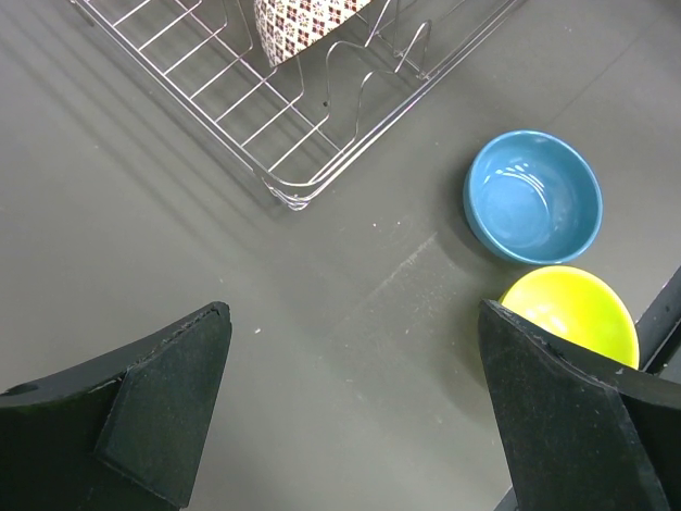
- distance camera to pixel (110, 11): 38 cm
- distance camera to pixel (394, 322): 35 cm
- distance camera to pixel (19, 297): 32 cm
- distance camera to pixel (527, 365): 10 cm
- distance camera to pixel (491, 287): 36 cm
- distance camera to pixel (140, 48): 37 cm
